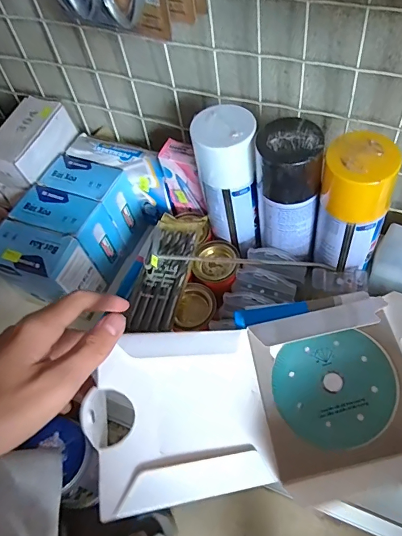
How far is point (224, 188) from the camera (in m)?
0.411
